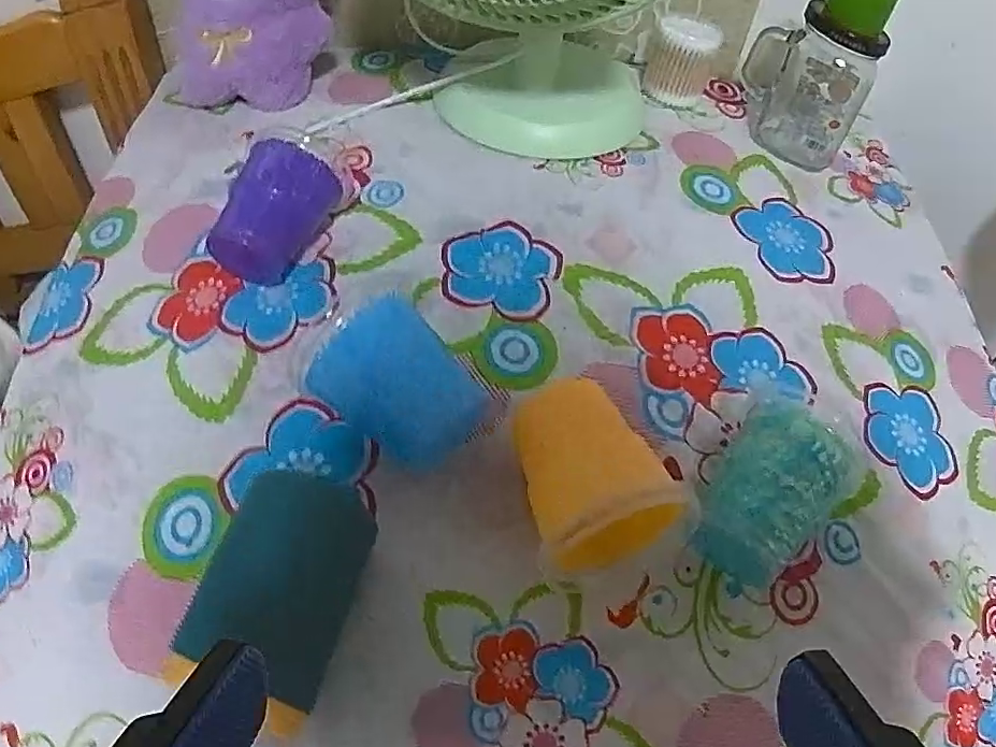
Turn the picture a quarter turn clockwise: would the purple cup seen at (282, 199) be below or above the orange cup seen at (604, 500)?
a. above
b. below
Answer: a
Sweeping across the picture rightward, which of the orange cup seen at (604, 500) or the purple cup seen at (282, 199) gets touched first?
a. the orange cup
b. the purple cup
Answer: b
